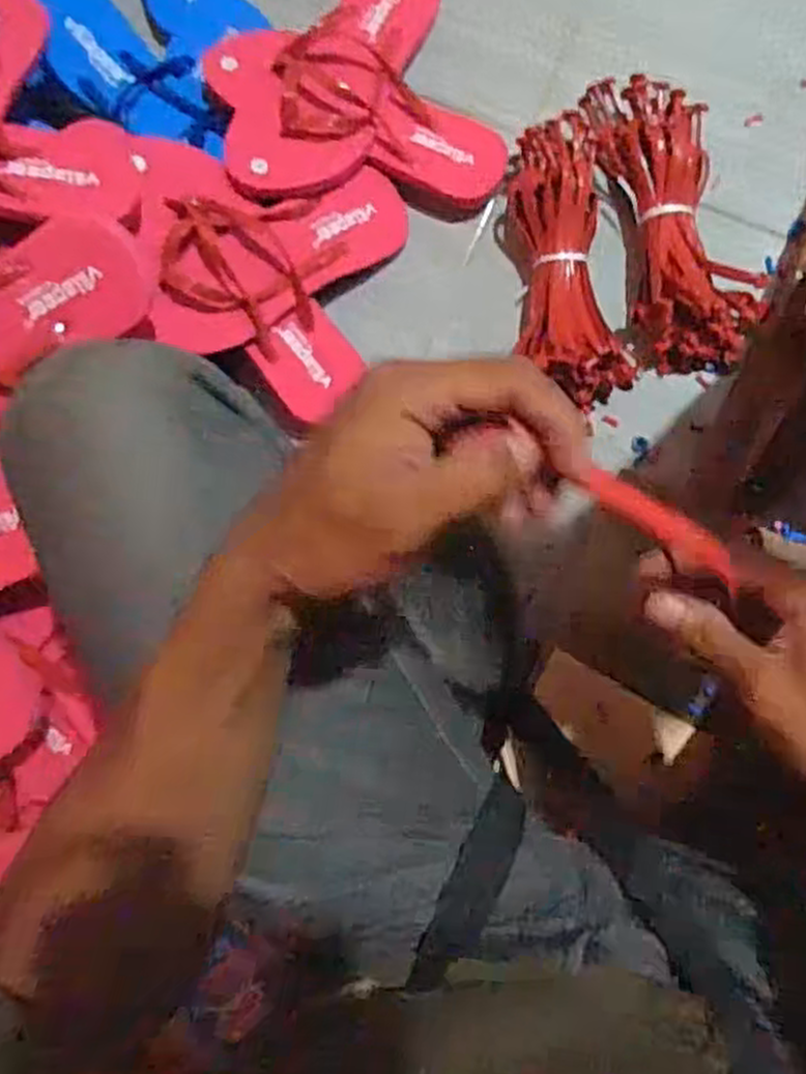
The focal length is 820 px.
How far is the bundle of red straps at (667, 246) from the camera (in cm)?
63.1
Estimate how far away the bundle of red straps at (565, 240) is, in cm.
63.1
